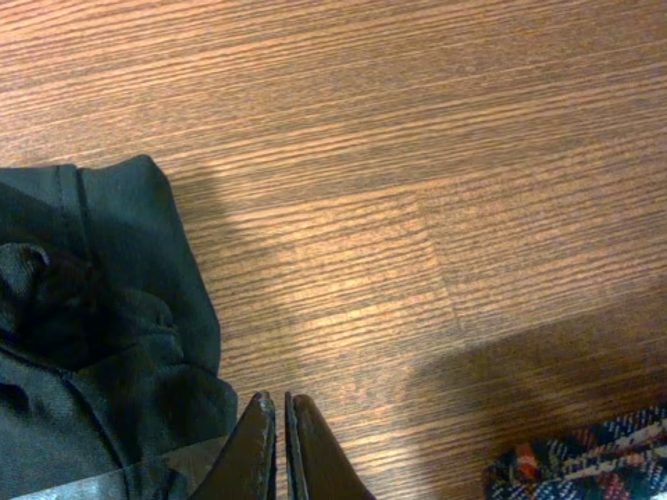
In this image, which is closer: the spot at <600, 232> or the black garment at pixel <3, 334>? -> The black garment at pixel <3, 334>.
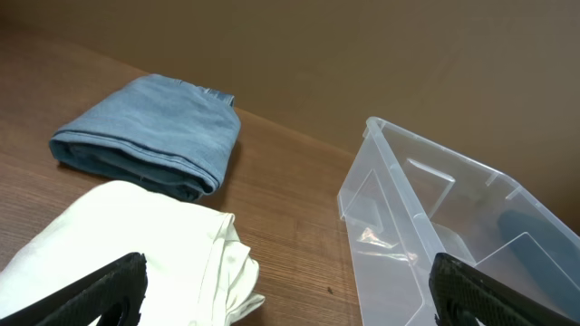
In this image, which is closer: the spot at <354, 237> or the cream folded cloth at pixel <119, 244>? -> The cream folded cloth at pixel <119, 244>.
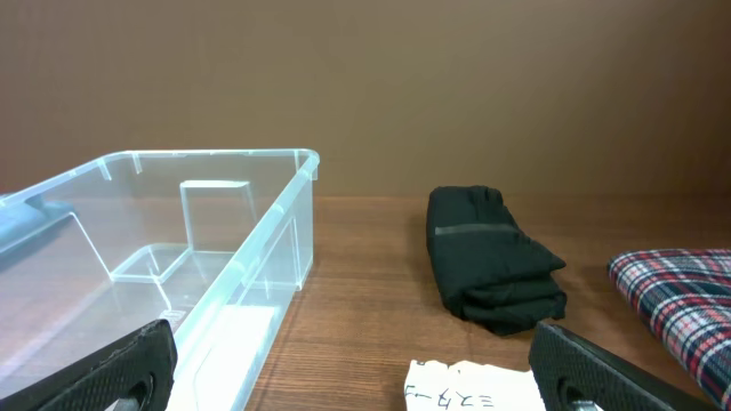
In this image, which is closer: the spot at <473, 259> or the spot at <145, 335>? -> The spot at <145, 335>.
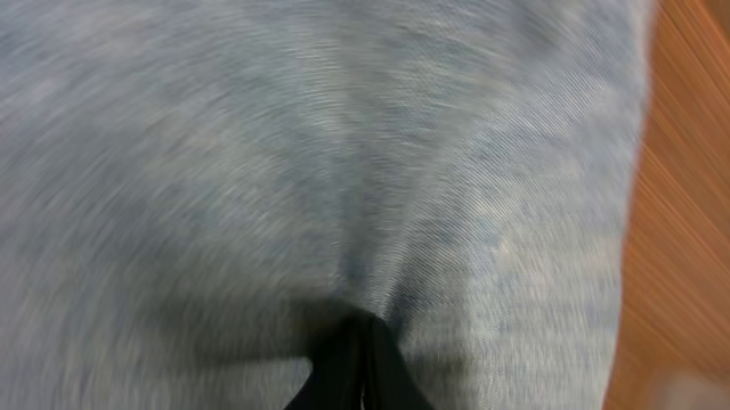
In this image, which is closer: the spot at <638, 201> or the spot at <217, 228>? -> The spot at <217, 228>.
